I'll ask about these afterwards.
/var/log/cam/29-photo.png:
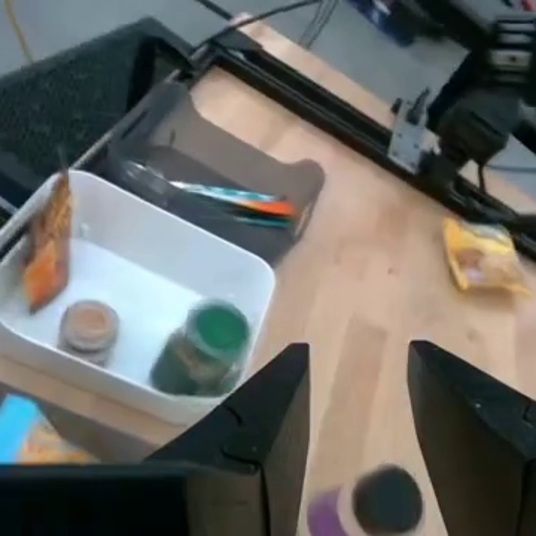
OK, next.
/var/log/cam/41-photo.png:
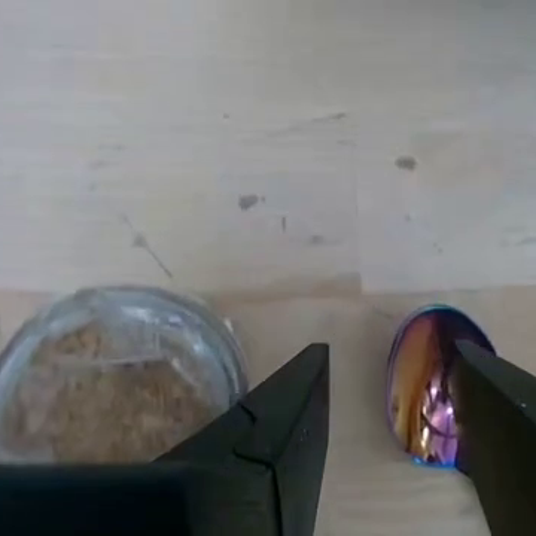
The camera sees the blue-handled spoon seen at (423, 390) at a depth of 116 millimeters.
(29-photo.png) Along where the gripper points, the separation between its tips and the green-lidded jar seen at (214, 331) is 196 millimeters.
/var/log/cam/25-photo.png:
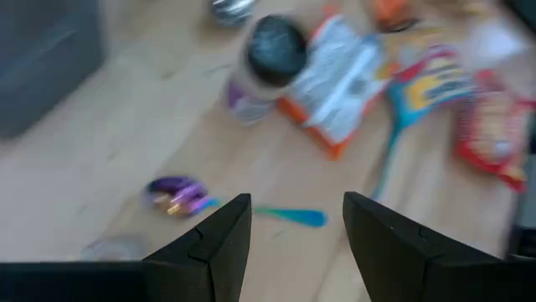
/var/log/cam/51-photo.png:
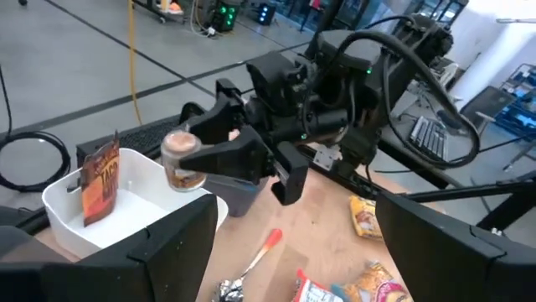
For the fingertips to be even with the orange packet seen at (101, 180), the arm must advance 217 millimeters.
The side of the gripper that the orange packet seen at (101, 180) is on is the left.
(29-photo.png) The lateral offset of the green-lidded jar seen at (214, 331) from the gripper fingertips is 75 millimeters left.
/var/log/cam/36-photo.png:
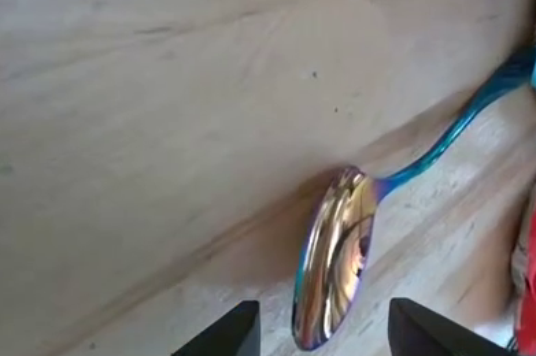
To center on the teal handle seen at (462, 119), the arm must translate right.
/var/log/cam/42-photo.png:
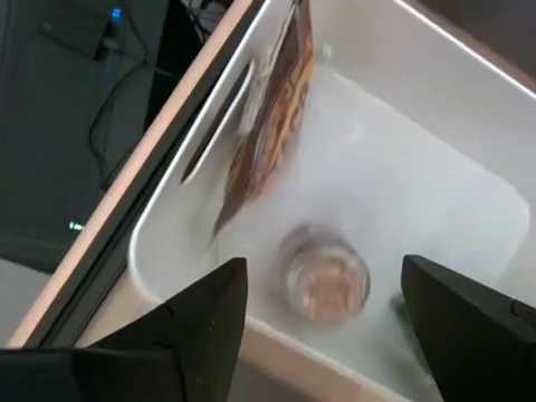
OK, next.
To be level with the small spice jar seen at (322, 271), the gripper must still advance 34 millimeters.
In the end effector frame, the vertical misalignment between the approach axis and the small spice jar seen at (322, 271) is 22 millimeters down.
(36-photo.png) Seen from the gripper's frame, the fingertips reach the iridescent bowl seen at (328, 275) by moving 3 millimeters right, 3 millimeters up and 15 millimeters forward.
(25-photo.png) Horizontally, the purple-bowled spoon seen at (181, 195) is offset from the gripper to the left.
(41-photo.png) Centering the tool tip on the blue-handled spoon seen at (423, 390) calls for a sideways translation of 10 millimeters right.
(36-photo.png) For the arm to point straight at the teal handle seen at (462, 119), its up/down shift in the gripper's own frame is 38 millimeters up.
